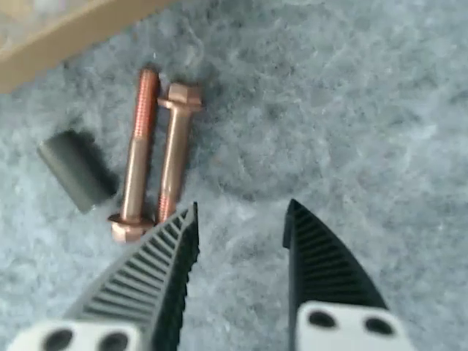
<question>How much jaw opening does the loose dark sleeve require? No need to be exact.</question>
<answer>0.02 m or so.</answer>
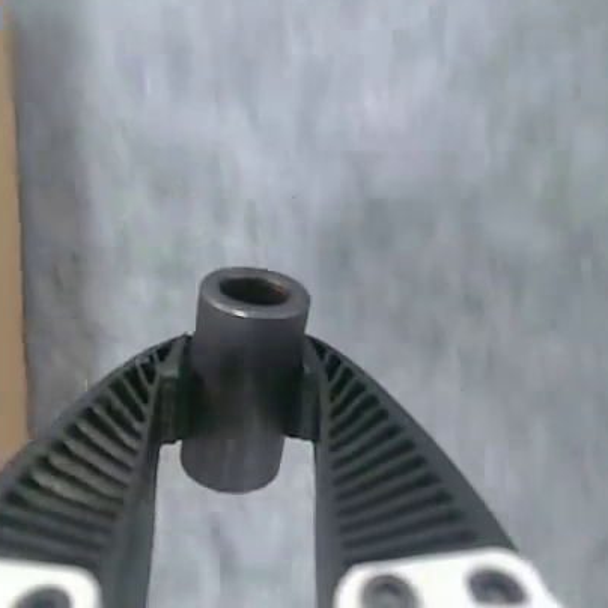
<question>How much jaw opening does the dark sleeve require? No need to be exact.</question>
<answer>0.02 m or so.</answer>
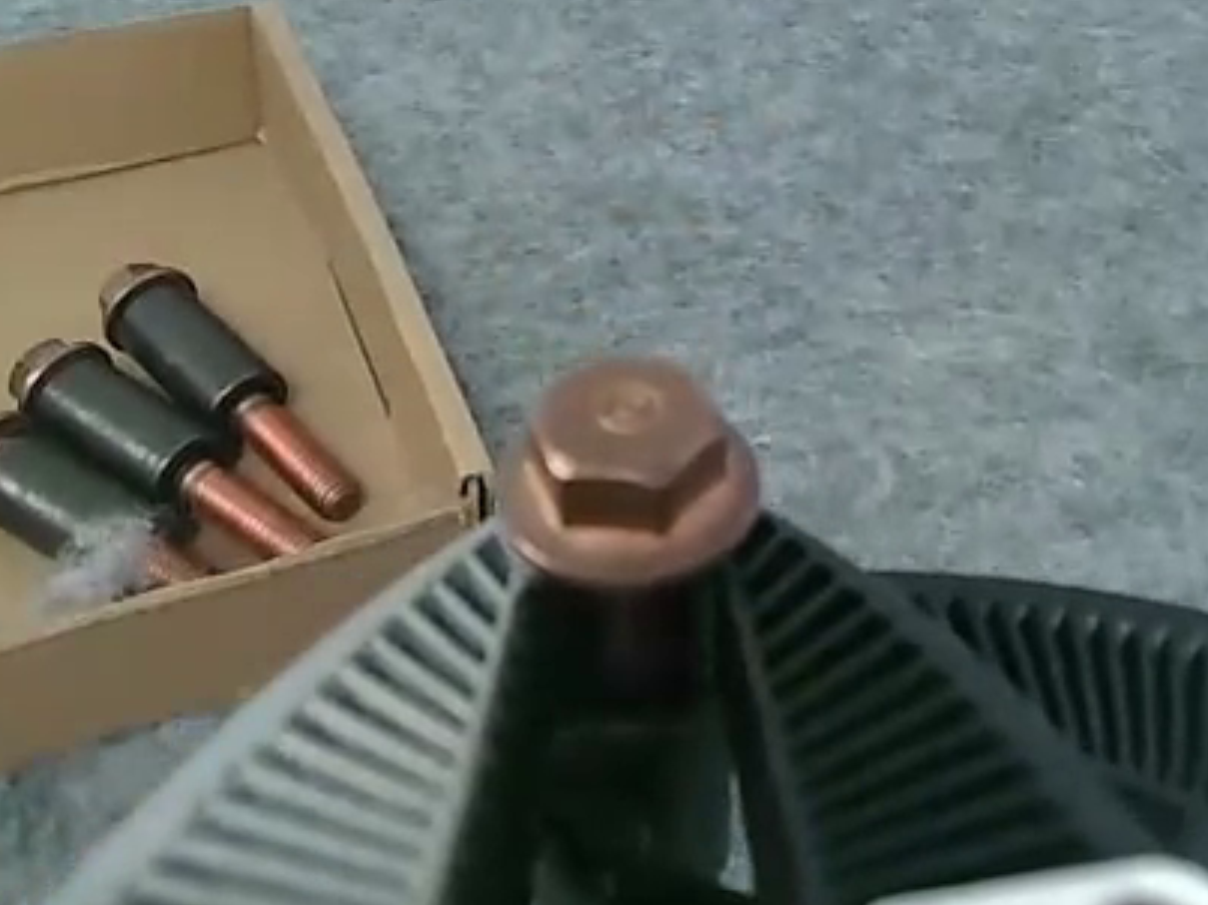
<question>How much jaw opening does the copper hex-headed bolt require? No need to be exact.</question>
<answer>0.02 m or so.</answer>
